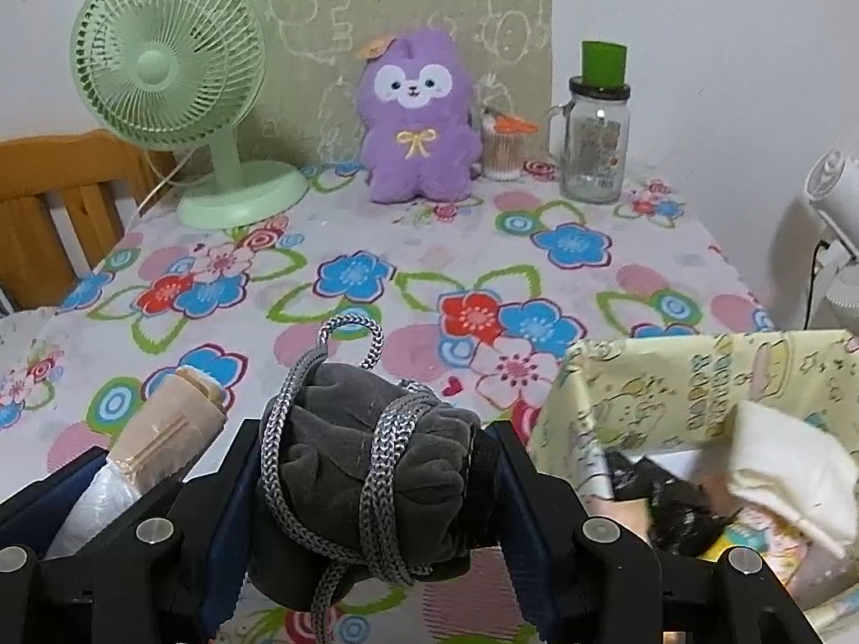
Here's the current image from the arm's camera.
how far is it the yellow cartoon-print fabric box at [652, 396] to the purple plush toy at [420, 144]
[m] 0.397
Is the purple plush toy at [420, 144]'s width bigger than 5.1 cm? yes
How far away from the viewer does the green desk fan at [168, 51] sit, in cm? 40.8
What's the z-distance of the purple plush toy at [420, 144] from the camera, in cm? 54.3
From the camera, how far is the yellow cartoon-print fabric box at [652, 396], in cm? 23.1
